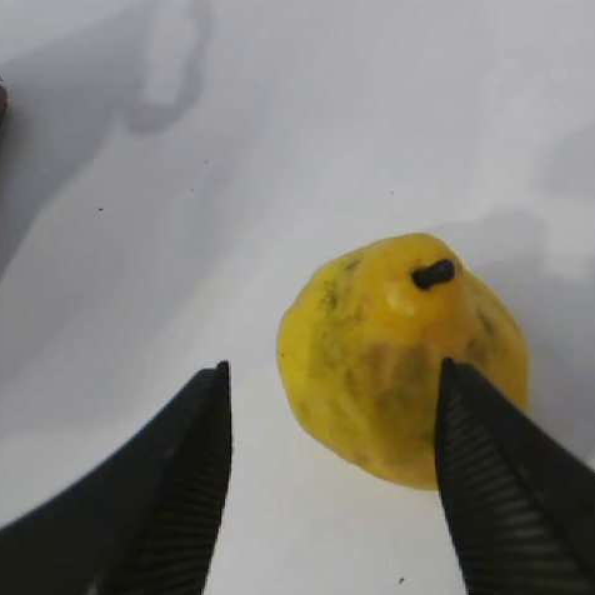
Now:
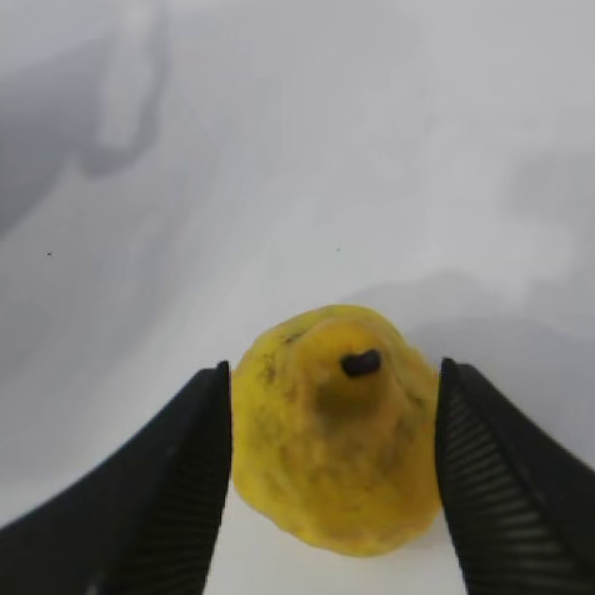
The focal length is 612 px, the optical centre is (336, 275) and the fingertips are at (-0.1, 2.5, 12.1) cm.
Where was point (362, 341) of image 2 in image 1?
[432, 253]
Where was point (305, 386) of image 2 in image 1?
[373, 301]
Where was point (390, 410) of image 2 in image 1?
[463, 325]
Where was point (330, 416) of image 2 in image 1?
[399, 333]
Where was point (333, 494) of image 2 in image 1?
[401, 420]
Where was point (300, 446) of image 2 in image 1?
[367, 369]
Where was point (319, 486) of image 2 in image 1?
[387, 412]
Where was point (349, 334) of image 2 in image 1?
[418, 247]
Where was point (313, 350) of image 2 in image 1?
[380, 264]
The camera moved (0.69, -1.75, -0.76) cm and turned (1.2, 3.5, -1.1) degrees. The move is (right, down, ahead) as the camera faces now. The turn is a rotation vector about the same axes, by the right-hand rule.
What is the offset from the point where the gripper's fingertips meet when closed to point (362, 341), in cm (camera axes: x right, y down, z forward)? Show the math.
Same point in image 1: (432, 253)
Lens distortion: small
Without the rotation = (432, 253) rotated by (-1.2, -3.5, 1.1) degrees = (394, 267)
Shift in y = 267 - 341 = -74 px
Pixels from centre = 267 - 275 = -8 px
Depth = (focal length * move down - pixels from centre * move ahead) / shift = (612 * (-1.75) - (-8) * (-0.76)) / (-74) = (-1071 - 6.08) / (-74) = -1077.08 / (-74) = 14.6 cm
Right of the camera = (x - centre x) * depth / focal length = (362 - 336) * 14.6 / 612 = 0.6 cm
Down from the camera = (y - centre y) * depth / focal length = (341 - 275) * 14.6 / 612 = 1.6 cm
Offset = (right, down, depth) - fingertips = (0.6, 1.6, 14.6) - (-0.1, 2.5, 12.1) = (0.7, -0.9, 2.5) cm
Between the fingers? no
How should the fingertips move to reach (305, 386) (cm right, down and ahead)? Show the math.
Same point in image 1: (373, 301)
Lens distortion: small
Without the rotation = (373, 301) rotated by (-1.2, -3.5, 1.1) degrees = (335, 314)
Shift in y = 314 - 386 = -72 px
Pixels from centre = 314 - 275 = 39 px
Depth = (focal length * move down - pixels from centre * move ahead) / shift = (612 * (-1.75) - 39 * (-0.76)) / (-72) = (-1071 - (-29.64)) / (-72) = -1041.36 / (-72) = 14.5 cm
Right of the camera = (x - centre x) * depth / focal length = (305 - 336) * 14.5 / 612 = -0.7 cm
Down from the camera = (y - centre y) * depth / focal length = (386 - 275) * 14.5 / 612 = 2.6 cm
Offset = (right, down, depth) - fingertips = (-0.7, 2.6, 14.5) - (-0.1, 2.5, 12.1) = (-0.6, 0.1, 2.4) cm
Between the fingers? no
